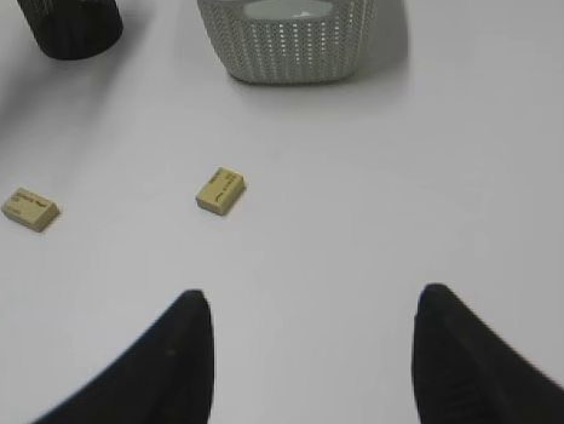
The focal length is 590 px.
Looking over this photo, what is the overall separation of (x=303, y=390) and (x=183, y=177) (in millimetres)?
184

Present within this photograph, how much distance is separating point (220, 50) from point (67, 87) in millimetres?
138

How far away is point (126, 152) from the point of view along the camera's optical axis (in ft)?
1.507

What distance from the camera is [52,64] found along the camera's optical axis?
0.532 m

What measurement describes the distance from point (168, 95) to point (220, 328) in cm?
22.1

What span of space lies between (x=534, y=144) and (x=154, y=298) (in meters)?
0.289

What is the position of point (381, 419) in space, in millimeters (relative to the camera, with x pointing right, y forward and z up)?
(54, 318, -112)

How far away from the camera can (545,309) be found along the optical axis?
0.348m

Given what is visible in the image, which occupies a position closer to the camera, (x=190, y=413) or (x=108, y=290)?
(x=190, y=413)

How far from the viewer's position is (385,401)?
12.74 inches

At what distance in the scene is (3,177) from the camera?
0.453 meters

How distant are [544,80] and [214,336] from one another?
1.075ft

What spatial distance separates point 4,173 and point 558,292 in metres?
0.393

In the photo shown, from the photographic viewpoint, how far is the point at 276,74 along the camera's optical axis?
0.477 m

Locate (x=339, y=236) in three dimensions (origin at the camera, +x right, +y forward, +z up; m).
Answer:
(0.038, 0.394, -0.017)

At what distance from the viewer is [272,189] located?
424 millimetres

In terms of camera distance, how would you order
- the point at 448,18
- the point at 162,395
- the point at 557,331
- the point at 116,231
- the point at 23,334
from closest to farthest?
the point at 162,395 < the point at 557,331 < the point at 23,334 < the point at 116,231 < the point at 448,18

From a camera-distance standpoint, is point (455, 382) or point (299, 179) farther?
point (299, 179)

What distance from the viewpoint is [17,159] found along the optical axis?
46.4 cm

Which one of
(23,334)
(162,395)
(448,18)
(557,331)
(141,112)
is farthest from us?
(448,18)

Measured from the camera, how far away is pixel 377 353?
1.118 ft

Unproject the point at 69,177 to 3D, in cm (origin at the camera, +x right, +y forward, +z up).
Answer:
(-15.5, 44.8, 2.5)

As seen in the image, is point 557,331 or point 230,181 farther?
point 230,181
